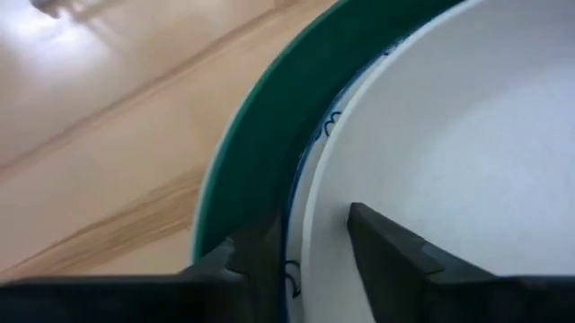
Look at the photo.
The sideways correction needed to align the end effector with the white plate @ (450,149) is 5.4 cm right.
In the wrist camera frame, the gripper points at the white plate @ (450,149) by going up.
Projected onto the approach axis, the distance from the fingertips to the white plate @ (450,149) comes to 1.5 cm.
